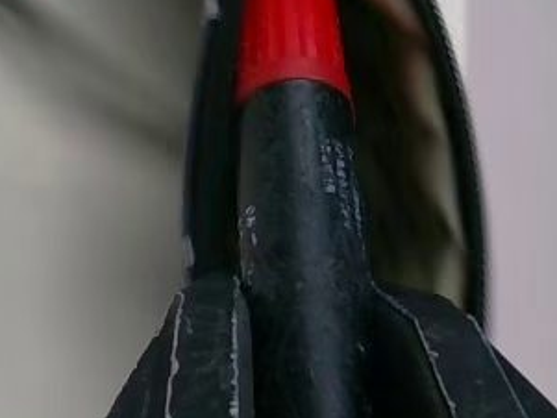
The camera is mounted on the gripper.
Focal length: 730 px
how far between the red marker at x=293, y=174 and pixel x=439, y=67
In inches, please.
Roughly 2.4 inches.
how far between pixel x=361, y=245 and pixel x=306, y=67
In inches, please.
Roughly 1.3 inches.
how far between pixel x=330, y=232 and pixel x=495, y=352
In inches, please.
Roughly 1.1 inches.
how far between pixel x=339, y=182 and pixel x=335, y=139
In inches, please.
Roughly 0.3 inches.
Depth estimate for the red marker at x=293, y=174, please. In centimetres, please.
10.0 centimetres, roughly.
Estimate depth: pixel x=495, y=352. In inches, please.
The camera is 2.9 inches from pixel x=495, y=352.
